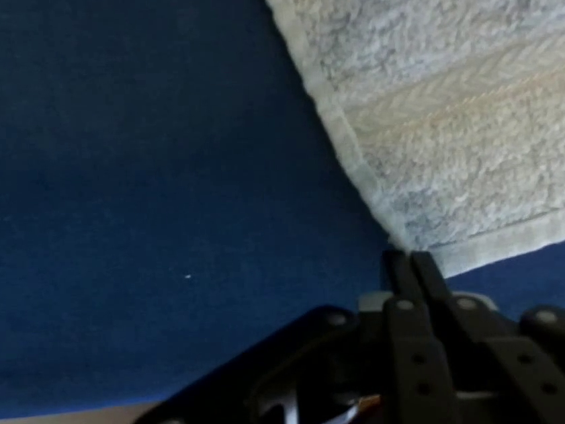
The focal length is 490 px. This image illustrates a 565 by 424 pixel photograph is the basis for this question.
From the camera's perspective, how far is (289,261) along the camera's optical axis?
179 mm

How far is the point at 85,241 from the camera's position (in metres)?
0.180

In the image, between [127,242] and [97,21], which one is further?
[127,242]

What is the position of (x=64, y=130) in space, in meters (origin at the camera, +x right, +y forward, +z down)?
(-0.069, 0.163, -0.026)

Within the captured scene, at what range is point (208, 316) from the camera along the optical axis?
191 millimetres

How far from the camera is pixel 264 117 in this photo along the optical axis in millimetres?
158

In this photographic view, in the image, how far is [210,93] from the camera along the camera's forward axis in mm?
156

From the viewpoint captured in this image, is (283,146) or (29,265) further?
(29,265)

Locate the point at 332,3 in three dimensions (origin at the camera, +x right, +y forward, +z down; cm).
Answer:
(1.4, 14.0, -5.9)

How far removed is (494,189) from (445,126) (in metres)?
0.029

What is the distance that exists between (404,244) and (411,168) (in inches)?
1.09

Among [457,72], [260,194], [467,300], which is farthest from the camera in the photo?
[260,194]

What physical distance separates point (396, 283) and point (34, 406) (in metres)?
0.166

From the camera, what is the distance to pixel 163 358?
200 mm

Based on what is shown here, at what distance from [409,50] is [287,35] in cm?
3.6

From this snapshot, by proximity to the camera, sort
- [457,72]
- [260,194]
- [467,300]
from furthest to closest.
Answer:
[260,194] > [457,72] > [467,300]

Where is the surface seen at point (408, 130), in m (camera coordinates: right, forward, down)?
(0.040, 0.154, -0.026)

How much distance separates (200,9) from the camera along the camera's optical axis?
0.478ft

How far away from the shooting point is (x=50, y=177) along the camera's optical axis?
0.558ft

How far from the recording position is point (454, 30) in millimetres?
142

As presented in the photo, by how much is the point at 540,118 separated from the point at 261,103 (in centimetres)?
8.8

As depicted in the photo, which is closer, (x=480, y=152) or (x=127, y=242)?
(x=480, y=152)

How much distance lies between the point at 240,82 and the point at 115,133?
0.044m
